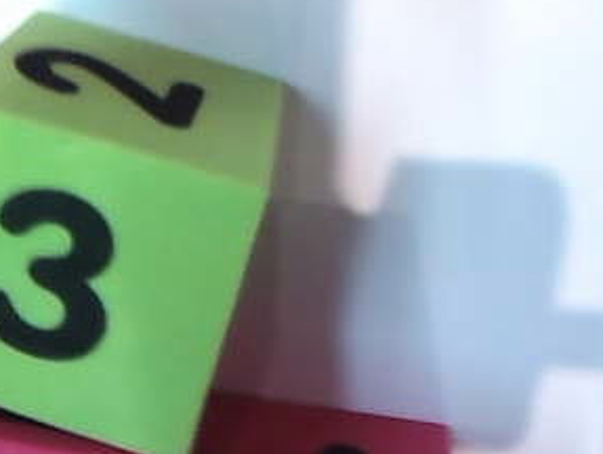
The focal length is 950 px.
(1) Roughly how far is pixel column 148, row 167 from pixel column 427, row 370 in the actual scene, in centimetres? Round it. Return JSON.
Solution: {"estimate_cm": 10}
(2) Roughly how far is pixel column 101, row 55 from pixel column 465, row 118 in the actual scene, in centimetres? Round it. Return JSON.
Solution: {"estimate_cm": 7}
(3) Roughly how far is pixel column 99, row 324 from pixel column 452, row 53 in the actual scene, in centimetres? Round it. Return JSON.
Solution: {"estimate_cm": 8}
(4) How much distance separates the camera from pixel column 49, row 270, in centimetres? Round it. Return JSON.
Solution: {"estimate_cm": 14}
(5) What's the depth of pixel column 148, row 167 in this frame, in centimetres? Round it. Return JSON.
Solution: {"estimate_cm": 13}
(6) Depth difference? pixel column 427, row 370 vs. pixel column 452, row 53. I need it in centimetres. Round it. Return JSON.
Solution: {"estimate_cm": 3}
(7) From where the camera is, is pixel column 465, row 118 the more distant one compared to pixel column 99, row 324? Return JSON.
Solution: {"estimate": true}
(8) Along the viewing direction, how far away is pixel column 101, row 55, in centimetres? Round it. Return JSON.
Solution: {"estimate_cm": 16}
